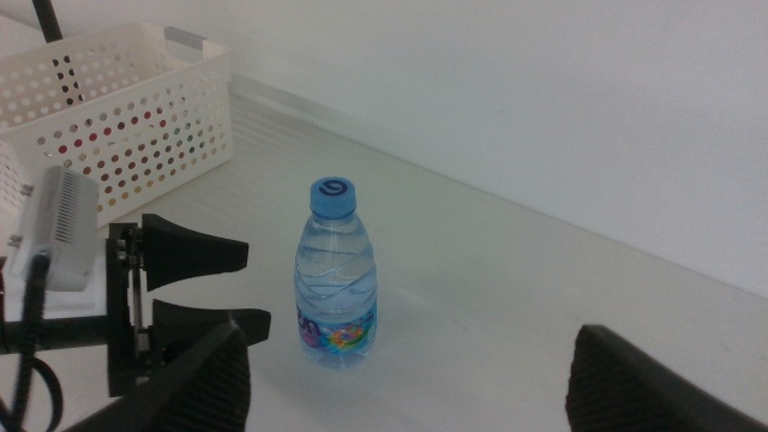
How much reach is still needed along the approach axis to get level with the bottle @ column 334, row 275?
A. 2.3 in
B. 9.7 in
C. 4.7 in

B

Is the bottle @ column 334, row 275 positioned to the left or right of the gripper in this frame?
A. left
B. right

A

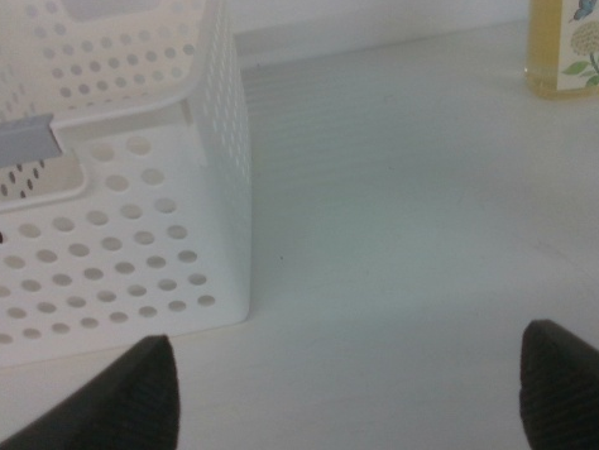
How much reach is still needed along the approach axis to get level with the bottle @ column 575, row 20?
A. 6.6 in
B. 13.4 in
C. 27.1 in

B

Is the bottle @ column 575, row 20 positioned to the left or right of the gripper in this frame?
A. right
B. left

A

